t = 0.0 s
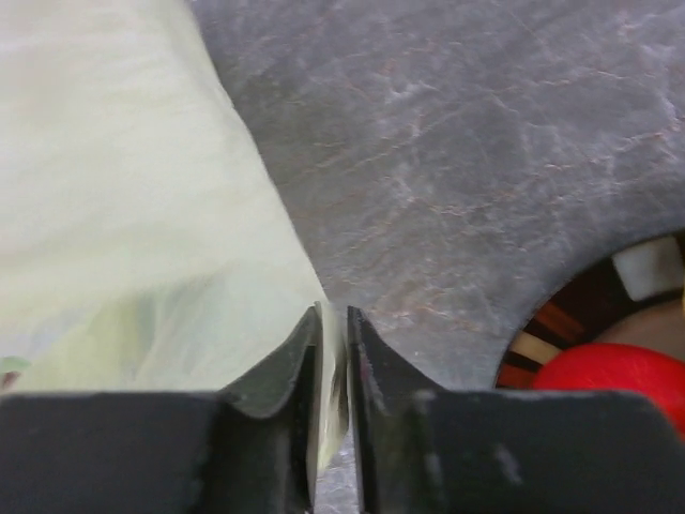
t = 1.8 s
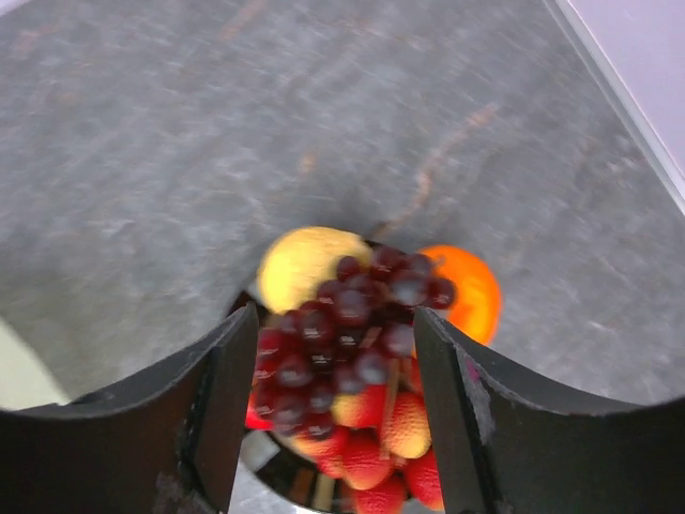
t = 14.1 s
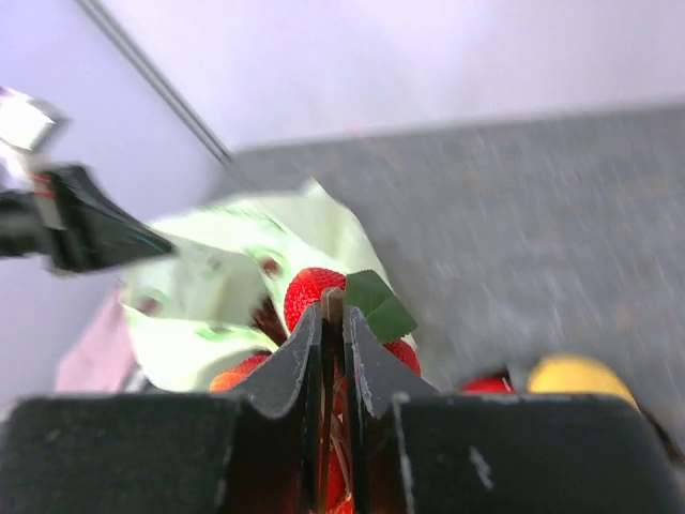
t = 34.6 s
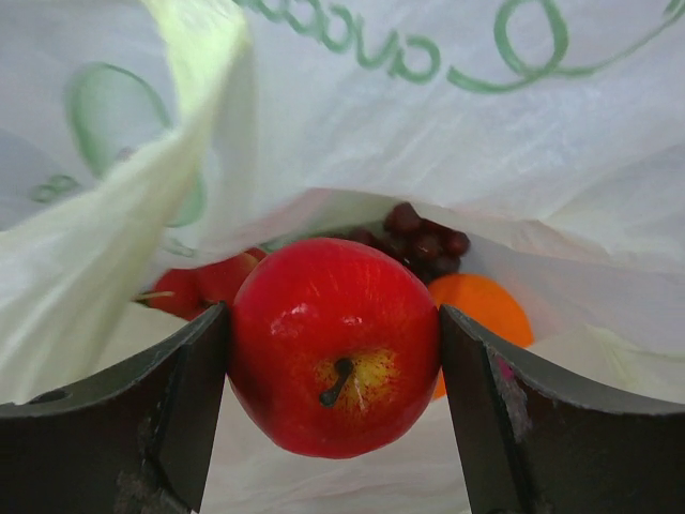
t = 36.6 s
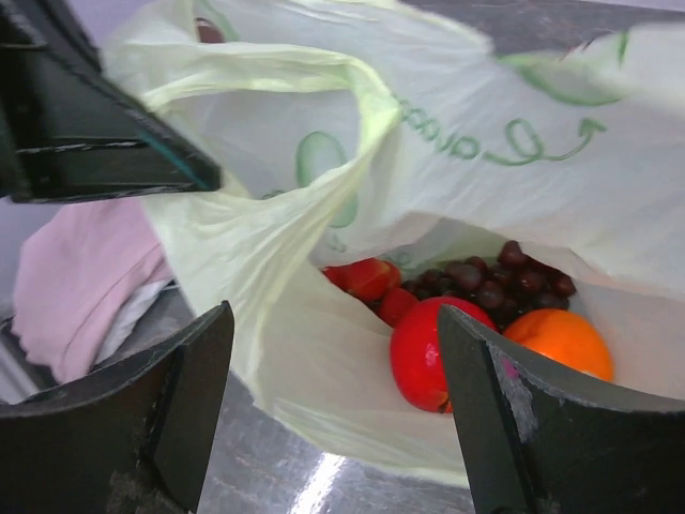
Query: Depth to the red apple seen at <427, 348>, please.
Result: 268 mm or so.
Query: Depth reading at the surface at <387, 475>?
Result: Its depth is about 346 mm.
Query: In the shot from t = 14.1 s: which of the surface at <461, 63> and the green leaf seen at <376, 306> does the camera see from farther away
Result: the surface at <461, 63>
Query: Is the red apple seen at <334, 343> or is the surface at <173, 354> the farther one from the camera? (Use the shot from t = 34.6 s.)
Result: The red apple seen at <334, 343> sits farther back.
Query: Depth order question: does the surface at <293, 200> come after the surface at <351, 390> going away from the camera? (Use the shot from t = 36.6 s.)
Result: No
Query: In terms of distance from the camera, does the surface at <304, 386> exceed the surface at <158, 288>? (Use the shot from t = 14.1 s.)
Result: No
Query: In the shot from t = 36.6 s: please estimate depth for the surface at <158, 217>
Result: Somewhere near 201 mm.
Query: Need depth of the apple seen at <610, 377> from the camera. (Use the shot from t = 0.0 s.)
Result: It's about 162 mm away.
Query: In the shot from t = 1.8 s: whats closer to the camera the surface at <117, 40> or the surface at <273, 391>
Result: The surface at <273, 391> is closest.
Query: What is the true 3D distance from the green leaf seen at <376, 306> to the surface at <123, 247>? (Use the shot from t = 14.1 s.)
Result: I'd say 322 mm.
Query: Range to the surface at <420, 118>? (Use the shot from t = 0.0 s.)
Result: Looks like 278 mm.
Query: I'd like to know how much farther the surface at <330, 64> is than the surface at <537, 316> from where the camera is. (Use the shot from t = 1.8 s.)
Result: It's 56 mm farther away.
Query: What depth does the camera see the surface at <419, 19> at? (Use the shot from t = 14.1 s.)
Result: It's 599 mm away.
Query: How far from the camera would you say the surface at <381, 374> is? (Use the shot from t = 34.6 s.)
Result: I'd estimate 125 mm.
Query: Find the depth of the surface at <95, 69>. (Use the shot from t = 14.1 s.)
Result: Maybe 831 mm.
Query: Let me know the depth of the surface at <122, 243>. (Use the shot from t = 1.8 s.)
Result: Around 415 mm.
